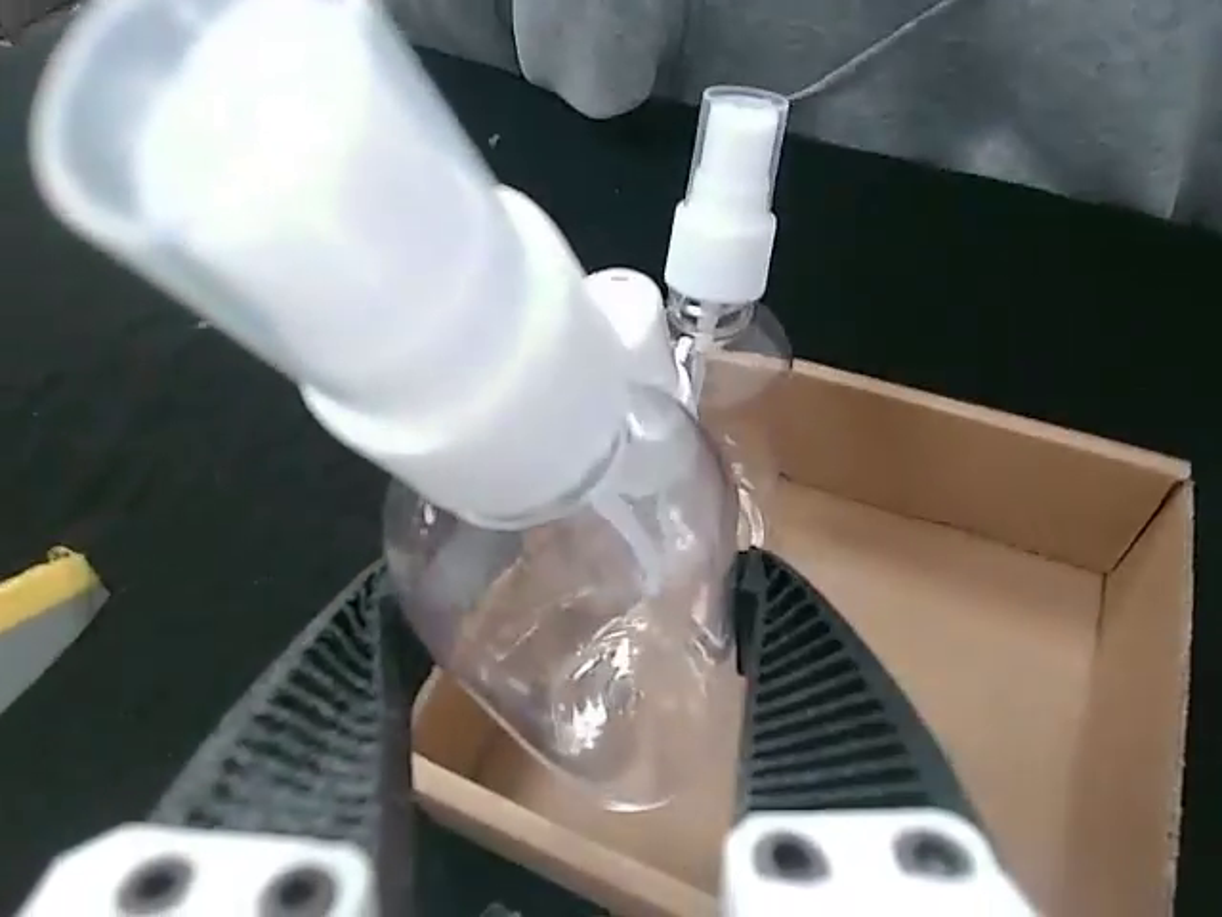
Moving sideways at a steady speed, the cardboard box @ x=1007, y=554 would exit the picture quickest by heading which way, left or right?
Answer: Right
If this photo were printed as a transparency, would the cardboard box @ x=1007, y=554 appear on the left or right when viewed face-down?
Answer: Left
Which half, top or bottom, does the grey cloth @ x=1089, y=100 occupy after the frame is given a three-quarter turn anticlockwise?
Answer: Bottom
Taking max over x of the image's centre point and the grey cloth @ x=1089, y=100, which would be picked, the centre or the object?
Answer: The object
